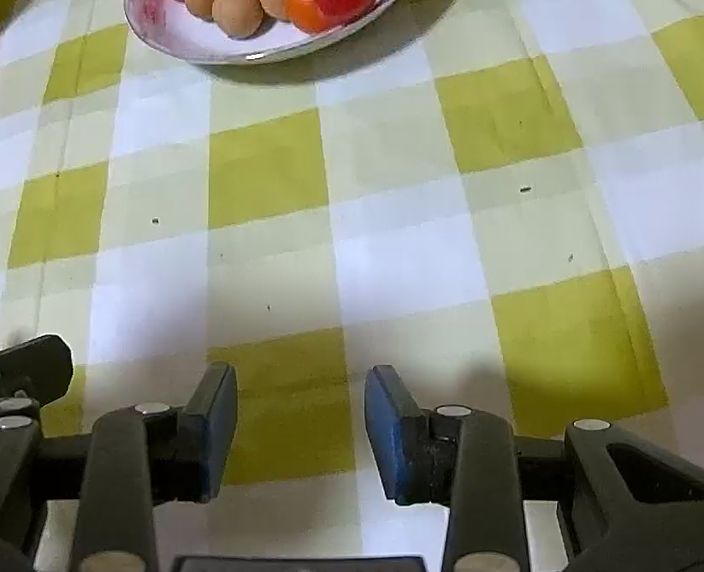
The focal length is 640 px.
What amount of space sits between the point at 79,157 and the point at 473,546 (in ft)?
1.016

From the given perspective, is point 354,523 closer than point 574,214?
Yes

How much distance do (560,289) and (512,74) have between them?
0.110 metres

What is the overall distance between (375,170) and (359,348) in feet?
0.264

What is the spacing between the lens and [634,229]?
234 millimetres

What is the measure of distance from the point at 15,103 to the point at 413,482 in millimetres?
360

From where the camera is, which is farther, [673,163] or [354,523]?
[673,163]

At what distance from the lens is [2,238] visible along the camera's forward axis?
29.8 centimetres

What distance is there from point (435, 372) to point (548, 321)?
45mm

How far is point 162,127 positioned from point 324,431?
0.595 ft

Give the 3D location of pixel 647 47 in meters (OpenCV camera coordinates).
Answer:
(0.144, -0.110, 0.266)

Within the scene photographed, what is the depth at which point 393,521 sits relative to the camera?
0.206 m

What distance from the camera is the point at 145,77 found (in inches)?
13.04

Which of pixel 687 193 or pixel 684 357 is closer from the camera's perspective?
pixel 684 357

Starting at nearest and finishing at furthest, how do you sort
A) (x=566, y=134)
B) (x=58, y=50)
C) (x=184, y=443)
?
(x=184, y=443) < (x=566, y=134) < (x=58, y=50)

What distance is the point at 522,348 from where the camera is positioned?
0.737ft

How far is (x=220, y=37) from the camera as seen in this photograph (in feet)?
1.050

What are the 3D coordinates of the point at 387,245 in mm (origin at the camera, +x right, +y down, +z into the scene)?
(14, -16, 256)

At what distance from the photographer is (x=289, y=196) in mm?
277

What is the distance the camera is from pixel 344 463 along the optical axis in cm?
21.9

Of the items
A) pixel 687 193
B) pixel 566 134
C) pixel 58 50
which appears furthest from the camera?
pixel 58 50

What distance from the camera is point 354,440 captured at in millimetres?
223

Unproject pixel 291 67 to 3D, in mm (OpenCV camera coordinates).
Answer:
(-30, -111, 309)
